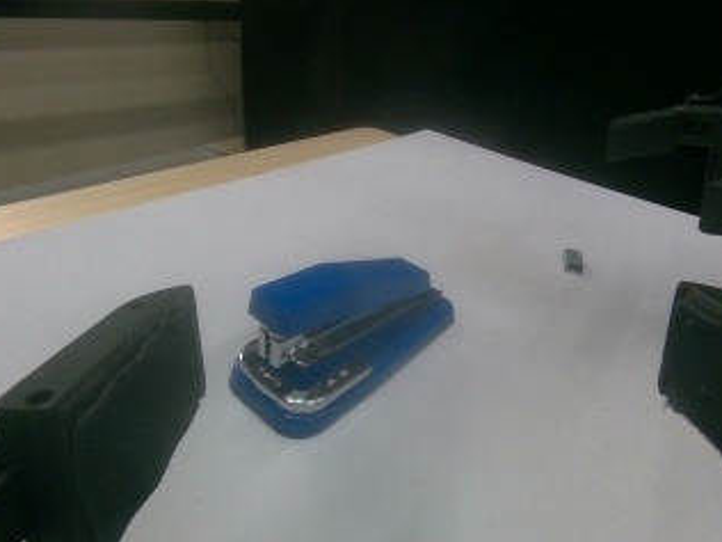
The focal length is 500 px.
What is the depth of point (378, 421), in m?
0.234
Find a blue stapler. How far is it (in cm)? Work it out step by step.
Position in the image: (350, 314)
Edges: (240, 397), (410, 265)
Span in pixels = sqrt((410 - 240)^2 + (397 - 265)^2) = 215 px
Physical span: about 11.2 cm
Depth = focal length * physical span / span in pixels = 500 * 11.2 / 215 = 26.0 cm
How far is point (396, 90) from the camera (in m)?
1.025
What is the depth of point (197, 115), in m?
1.676
